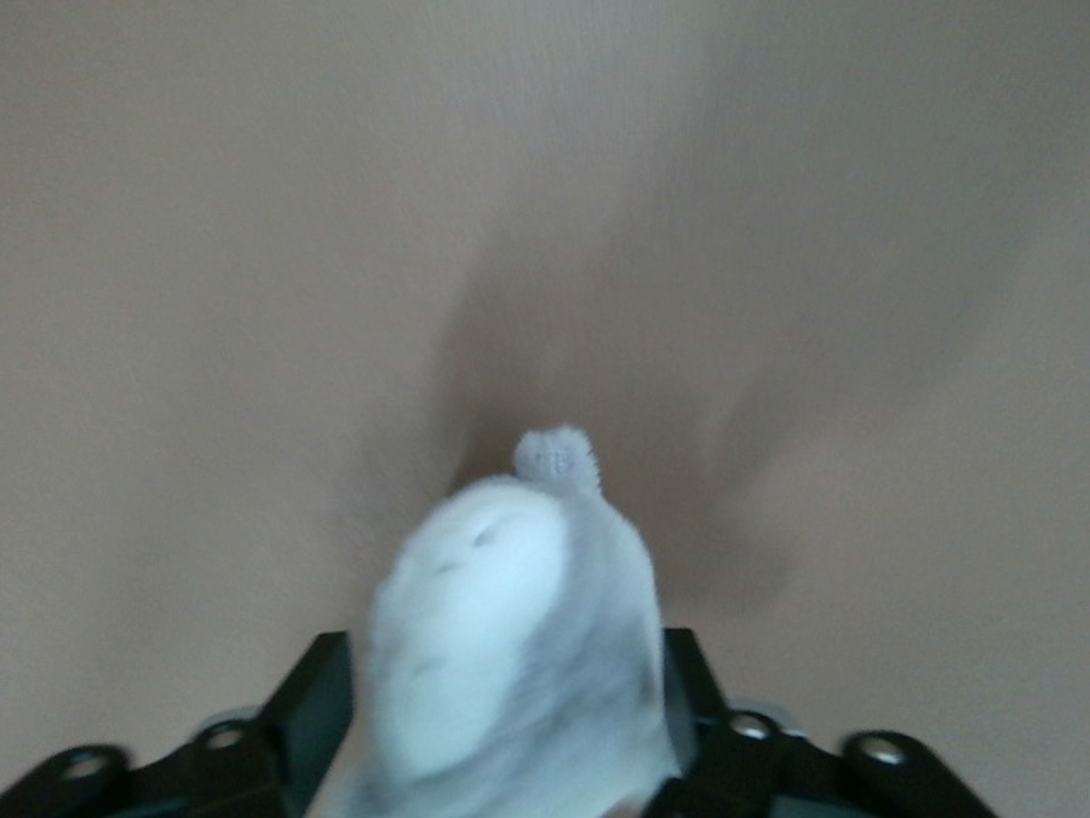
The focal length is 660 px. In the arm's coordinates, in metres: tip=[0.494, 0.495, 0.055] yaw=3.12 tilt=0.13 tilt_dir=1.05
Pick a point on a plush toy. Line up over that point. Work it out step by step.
Plush toy: at (516, 656)
Spot straight below the gripper: (505, 651)
Offset right in the picture ≈ 0.006 m
Offset up in the picture ≈ 0.016 m
Picture right, in the arm's axes = (cos(yaw), sin(yaw)) = (cos(3.12), sin(3.12)) = (-1.000, 0.022)
Picture up, in the arm's axes = (-sin(yaw), cos(yaw)) = (-0.022, -1.000)
Move = offset right × picture right + offset up × picture up = 0.006 × (-1.000, 0.022) + 0.016 × (-0.022, -1.000) = (-0.006, -0.016) m
Goal = tip + move = (0.494, 0.495) + (-0.006, -0.016) = (0.488, 0.479) m
Distance to move = √((-0.006)² + (-0.016)²) = 0.017 m
Lined up before moving (within 0.02 m)? 0.017 < 0.02, so yes
